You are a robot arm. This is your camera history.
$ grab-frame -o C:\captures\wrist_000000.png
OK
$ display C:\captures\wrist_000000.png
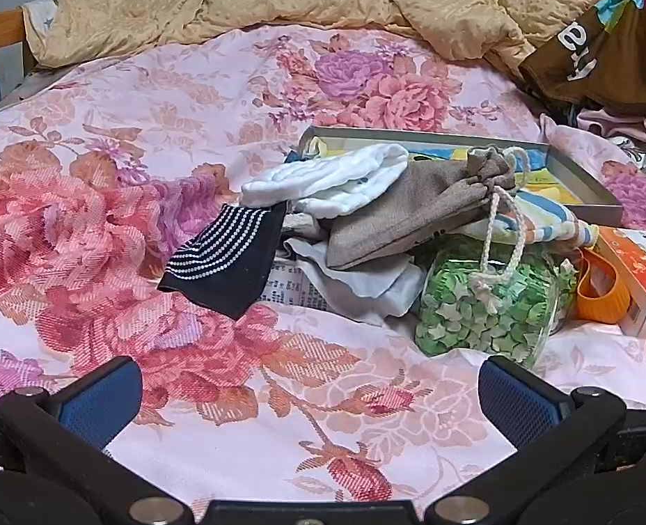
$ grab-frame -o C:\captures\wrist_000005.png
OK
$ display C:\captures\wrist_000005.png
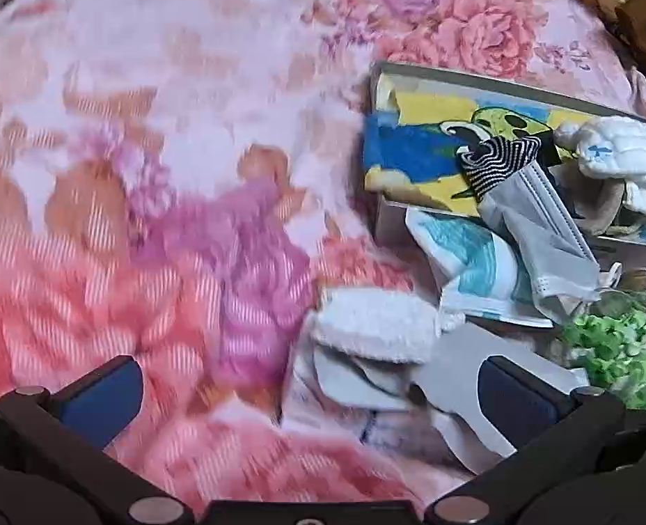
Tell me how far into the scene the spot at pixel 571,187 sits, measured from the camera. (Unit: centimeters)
38.7 cm
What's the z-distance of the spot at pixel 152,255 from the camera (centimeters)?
22.9 cm
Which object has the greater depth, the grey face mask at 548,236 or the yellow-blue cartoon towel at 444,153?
the yellow-blue cartoon towel
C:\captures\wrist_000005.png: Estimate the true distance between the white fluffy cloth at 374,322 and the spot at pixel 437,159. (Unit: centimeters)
25.0 cm
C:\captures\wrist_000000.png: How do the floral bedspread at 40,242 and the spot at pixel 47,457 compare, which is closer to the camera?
the spot at pixel 47,457
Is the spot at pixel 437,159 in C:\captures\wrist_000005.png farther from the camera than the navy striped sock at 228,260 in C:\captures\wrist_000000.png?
yes
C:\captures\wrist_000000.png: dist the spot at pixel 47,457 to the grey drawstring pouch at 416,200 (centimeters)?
32.0 cm
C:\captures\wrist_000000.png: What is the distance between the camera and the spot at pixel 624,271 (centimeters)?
38.5 cm
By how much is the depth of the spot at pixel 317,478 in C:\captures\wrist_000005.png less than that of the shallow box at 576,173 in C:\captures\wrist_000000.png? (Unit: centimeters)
39.4 cm
